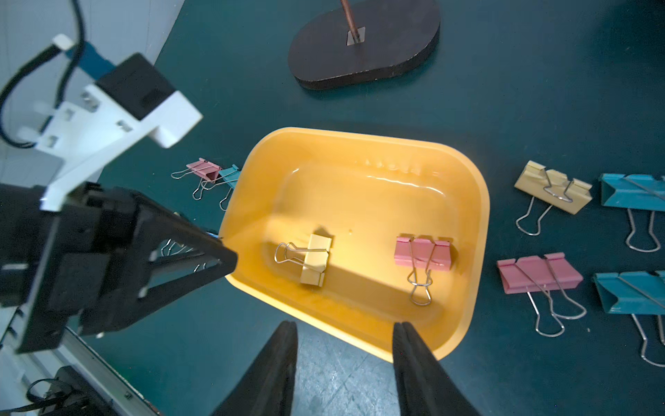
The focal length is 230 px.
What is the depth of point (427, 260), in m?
0.227
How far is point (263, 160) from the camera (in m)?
0.279
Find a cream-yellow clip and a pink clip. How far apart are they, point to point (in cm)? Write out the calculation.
Cream-yellow clip: at (317, 250), depth ≈ 27.0 cm
Pink clip: at (423, 246), depth ≈ 23.8 cm
Gap in the image plane ≈ 11.1 cm
Depth gap = 27.0 - 23.8 = 3.2 cm
Distance = √(gap in the image plane² + depth gap²) = √(11.1² + 3.2²) = 11.6 cm
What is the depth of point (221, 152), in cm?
38.7
